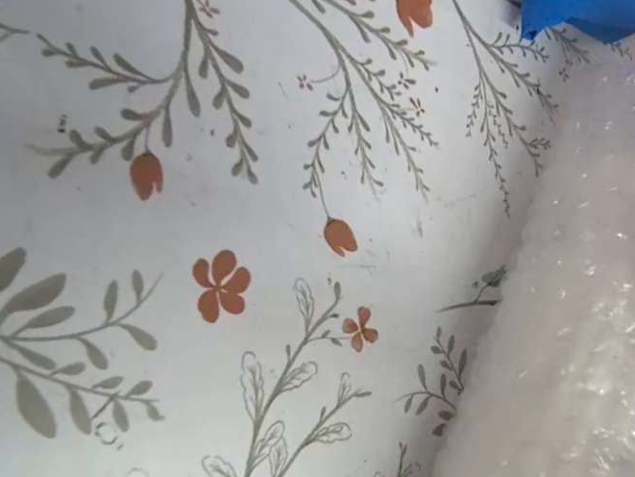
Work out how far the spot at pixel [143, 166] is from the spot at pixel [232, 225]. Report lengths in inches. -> 1.0in
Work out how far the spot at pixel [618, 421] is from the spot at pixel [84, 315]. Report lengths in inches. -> 5.5in
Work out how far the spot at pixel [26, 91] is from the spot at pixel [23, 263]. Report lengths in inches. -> 1.4in
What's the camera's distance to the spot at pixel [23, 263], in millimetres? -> 146mm
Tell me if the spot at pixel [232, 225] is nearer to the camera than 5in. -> nope
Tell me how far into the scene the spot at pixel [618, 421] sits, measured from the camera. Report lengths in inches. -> 6.7in
